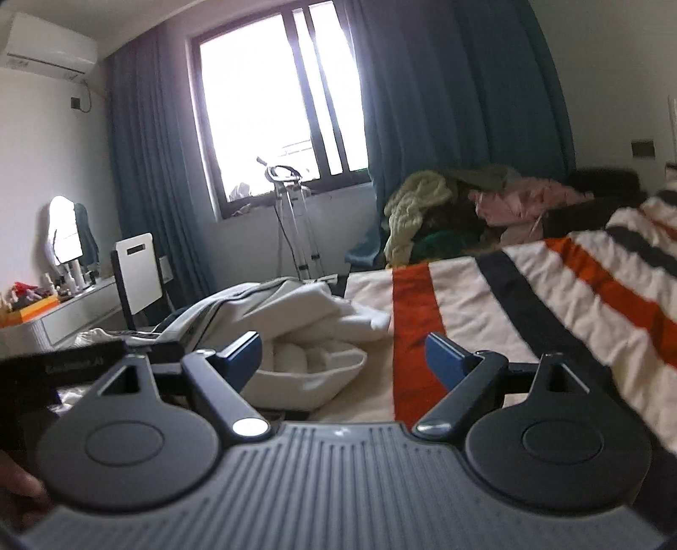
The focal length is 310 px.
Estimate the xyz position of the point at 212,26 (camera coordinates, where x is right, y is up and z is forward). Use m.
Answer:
(-0.987, 1.754, 1.694)

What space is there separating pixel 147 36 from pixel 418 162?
2.29 metres

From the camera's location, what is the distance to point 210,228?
6.412ft

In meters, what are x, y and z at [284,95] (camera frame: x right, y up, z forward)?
(-0.411, 1.125, 1.884)

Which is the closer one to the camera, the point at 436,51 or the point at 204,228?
the point at 436,51

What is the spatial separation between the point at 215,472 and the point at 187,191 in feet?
6.95

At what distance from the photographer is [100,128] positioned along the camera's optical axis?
5.585 ft

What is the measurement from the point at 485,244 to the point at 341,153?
1.09 m

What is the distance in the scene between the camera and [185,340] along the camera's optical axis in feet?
1.38

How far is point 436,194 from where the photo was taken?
1499mm

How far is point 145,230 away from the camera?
1896 mm

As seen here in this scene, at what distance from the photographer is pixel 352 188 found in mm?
1845

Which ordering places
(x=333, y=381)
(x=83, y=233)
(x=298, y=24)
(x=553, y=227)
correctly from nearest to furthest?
(x=333, y=381) < (x=553, y=227) < (x=83, y=233) < (x=298, y=24)

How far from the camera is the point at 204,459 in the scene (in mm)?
44

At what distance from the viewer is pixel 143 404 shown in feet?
0.18

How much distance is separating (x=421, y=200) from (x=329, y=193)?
0.61m

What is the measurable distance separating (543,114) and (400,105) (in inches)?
37.87

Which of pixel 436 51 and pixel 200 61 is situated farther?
pixel 200 61

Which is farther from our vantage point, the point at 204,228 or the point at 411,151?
the point at 204,228

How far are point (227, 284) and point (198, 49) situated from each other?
1813 mm

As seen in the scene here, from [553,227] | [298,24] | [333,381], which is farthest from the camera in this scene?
[298,24]

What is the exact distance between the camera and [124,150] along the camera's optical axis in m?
1.79

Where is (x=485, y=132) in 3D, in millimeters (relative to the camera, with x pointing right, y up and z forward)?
(843, 779, 1644)
